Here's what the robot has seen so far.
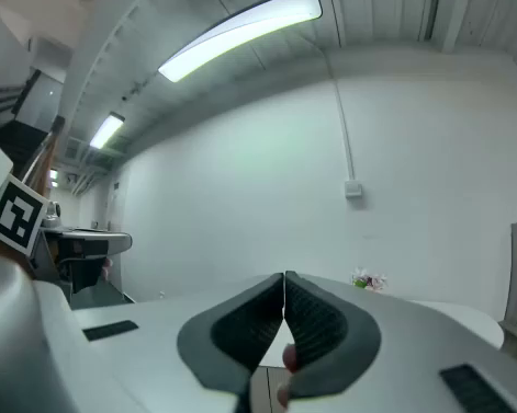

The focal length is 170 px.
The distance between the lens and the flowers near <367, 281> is 53.8 centimeters.
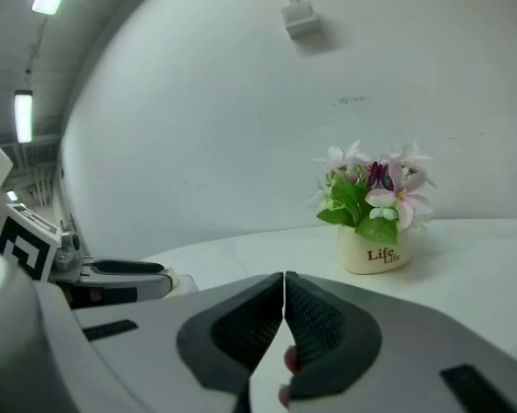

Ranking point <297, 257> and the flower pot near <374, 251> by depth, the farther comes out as point <297, 257>.
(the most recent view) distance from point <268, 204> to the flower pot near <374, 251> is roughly 32.1 centimeters
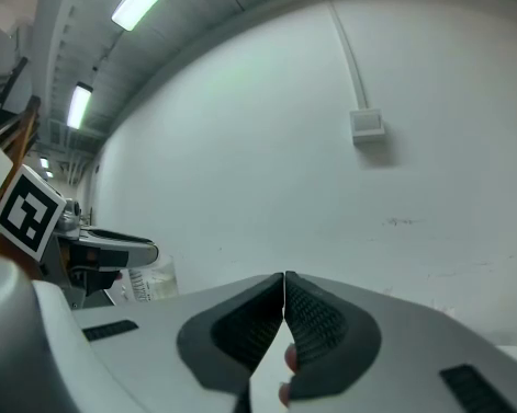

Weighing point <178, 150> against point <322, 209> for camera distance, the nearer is point <322, 209>.
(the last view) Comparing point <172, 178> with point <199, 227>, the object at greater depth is point <172, 178>.
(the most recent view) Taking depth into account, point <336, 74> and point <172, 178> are 86.0 centimeters apart.
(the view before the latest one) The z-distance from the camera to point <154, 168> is 65.4 centimeters.
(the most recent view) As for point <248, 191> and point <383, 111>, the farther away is point <248, 191>.
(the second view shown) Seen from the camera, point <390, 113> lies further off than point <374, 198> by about 12.0 centimeters.
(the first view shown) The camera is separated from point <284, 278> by 10.8 centimeters.
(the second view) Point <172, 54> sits 47.0 centimeters from the camera.
